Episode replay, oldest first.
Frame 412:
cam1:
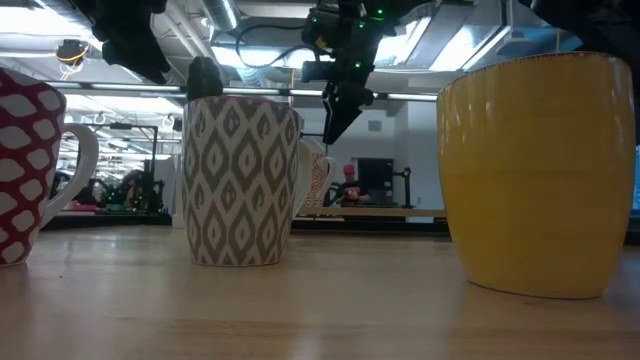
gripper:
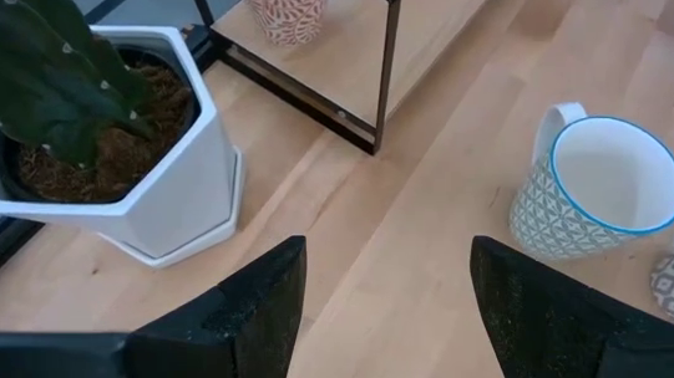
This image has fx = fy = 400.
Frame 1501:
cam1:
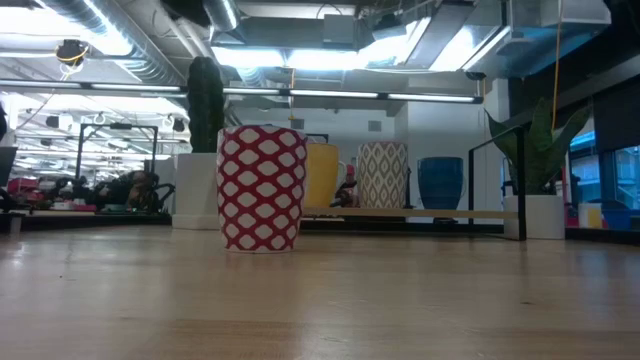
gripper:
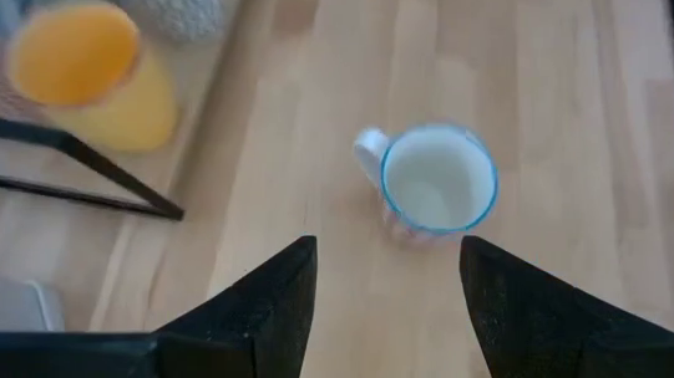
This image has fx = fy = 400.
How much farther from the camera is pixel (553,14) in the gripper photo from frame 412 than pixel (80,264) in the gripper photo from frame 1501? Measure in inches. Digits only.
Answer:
3.4
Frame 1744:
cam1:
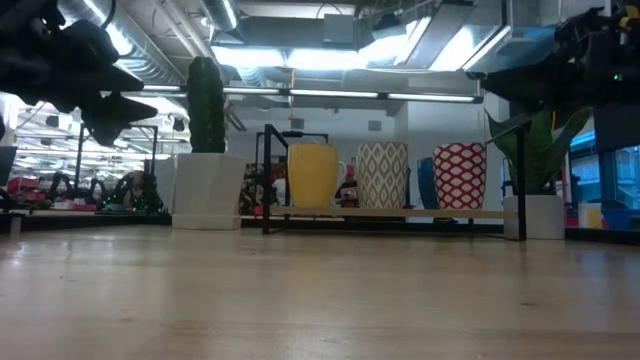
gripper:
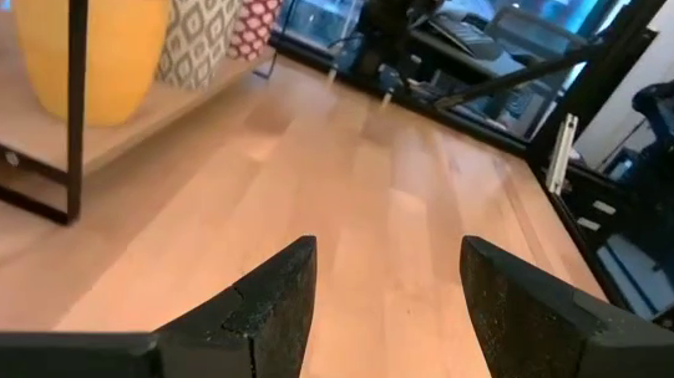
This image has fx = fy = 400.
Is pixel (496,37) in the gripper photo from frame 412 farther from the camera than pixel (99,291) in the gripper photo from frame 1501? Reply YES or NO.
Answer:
YES
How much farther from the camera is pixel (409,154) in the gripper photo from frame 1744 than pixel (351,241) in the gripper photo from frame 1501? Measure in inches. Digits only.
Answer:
7.8
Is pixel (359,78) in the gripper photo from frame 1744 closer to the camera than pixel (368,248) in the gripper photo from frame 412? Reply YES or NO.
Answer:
NO
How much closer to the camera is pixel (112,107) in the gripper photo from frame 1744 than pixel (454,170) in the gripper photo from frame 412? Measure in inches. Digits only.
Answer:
3.4
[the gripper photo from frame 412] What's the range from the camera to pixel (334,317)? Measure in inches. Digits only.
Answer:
12.6
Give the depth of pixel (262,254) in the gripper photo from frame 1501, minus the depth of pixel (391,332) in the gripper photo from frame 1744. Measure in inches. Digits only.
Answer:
2.9
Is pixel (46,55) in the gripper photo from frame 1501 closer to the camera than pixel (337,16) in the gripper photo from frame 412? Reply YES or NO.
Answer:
YES
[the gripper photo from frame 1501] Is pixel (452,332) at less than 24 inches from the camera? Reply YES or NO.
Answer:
YES
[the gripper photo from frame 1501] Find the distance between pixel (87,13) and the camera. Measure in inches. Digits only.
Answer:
11.2
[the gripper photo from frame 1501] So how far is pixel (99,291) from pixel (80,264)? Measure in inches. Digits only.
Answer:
1.3
